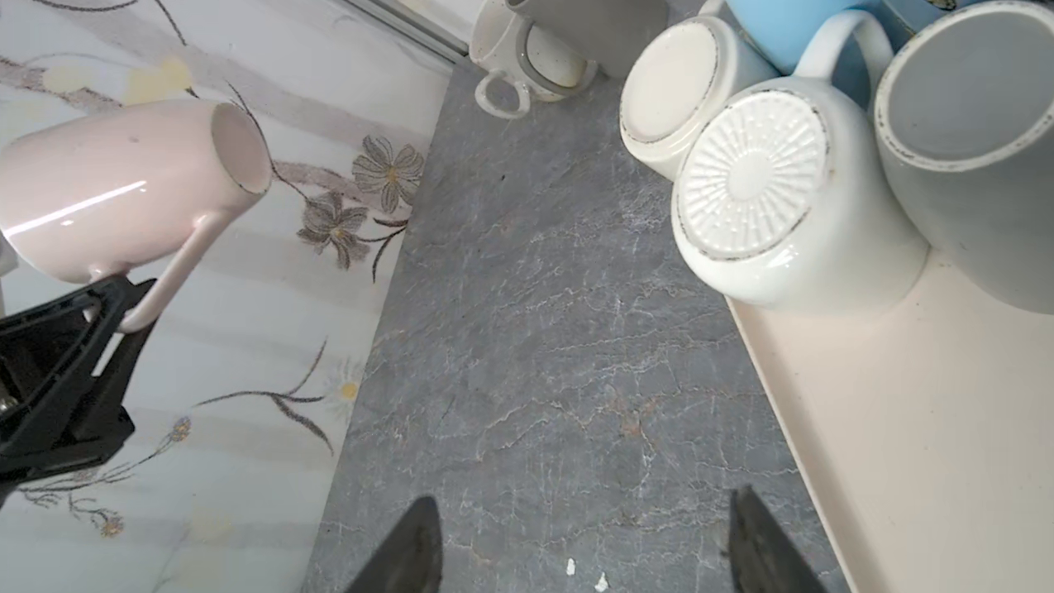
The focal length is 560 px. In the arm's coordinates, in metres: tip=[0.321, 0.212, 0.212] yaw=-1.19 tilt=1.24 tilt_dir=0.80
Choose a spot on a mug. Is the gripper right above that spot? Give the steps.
Mug: at (114, 196)
Going straight down, the gripper lands at: (994, 578)
Gap right in the picture ~ -0.239 m
Gap up in the picture ~ 0.145 m
Picture right, in the arm's axes = (cos(yaw), sin(yaw)) = (cos(-1.19), sin(-1.19)) = (0.372, -0.928)
Picture up, in the arm's axes = (-sin(yaw), cos(yaw)) = (0.928, 0.372)
Move = gap right * picture right + gap up * picture up = -0.239 * (0.372, -0.928) + 0.145 * (0.928, 0.372) = (0.046, 0.276) m
New position = tip + move = (0.321, 0.212) + (0.046, 0.276) = (0.367, 0.488) m
Length of the move = sqrt(0.046**2 + 0.276**2) = 0.280 m
Lined up (within 0.02 m)? 0.280 >= 0.02, so no
